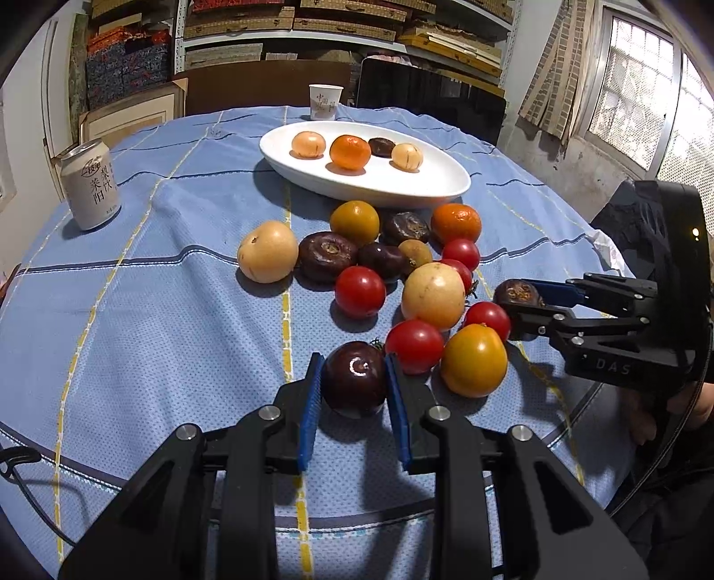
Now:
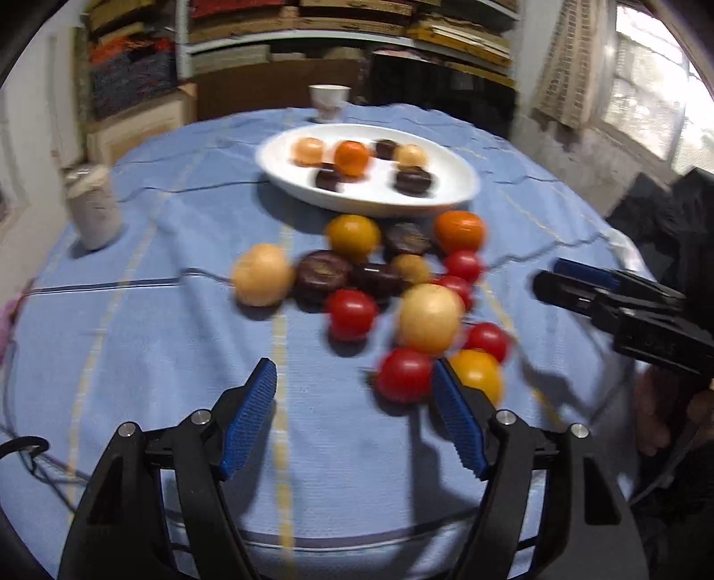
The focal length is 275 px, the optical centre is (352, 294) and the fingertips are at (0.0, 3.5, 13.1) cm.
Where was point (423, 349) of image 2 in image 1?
[433, 323]
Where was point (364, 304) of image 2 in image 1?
[374, 282]
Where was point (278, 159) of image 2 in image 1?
[279, 149]
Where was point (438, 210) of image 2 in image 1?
[435, 202]
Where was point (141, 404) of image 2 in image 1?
[137, 381]
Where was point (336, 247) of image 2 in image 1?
[341, 229]
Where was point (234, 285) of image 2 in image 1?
[239, 264]
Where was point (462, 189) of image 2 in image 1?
[457, 185]
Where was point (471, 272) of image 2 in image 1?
[468, 259]
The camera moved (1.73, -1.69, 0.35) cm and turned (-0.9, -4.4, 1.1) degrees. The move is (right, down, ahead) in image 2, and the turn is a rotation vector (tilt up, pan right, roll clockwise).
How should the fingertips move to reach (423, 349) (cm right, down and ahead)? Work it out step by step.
In image 1: (433, 323)
Lens distortion: small
Corrected for the turn = (433, 323) rotated by (0.9, 4.4, -1.1) degrees = (457, 318)
Parallax in x = 457 - 423 = 34 px
Pixels from centre = 457 - 352 = 105 px
Depth = (focal length · move right - pixels from centre · move ahead) / parallax = (275 · 1.73 - 105 · 0.35) / 34 = (475.75 - 36.75) / 34 = 439 / 34 = 12.9 cm
Right of the camera = (x - centre x) · depth / focal length = (423 - 352) · 12.9 / 275 = 3.3 cm
Down from the camera = (y - centre y) · depth / focal length = (349 - 294) · 12.9 / 275 = 2.6 cm
Offset = (right, down, depth) - fingertips = (3.3, 2.6, 12.9) - (0.0, 3.5, 13.1) = (3.3, -0.9, -0.2) cm
Between the fingers? maybe
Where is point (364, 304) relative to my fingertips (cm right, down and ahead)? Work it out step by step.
In image 1: (374, 282)
Lens distortion: small
Corrected for the turn = (374, 282) rotated by (0.9, 4.4, -1.1) degrees = (395, 277)
Parallax in x = 395 - 364 = 31 px
Pixels from centre = 395 - 352 = 43 px
Depth = (focal length · move right - pixels from centre · move ahead) / parallax = (275 · 1.73 - 43 · 0.35) / 31 = (475.75 - 15.05) / 31 = 460.7 / 31 = 14.9 cm
Right of the camera = (x - centre x) · depth / focal length = (364 - 352) · 14.9 / 275 = 0.7 cm
Down from the camera = (y - centre y) · depth / focal length = (304 - 294) · 14.9 / 275 = 0.5 cm
Offset = (right, down, depth) - fingertips = (0.7, 0.5, 14.9) - (0.0, 3.5, 13.1) = (0.7, -3.0, 1.8) cm
Between the fingers? no
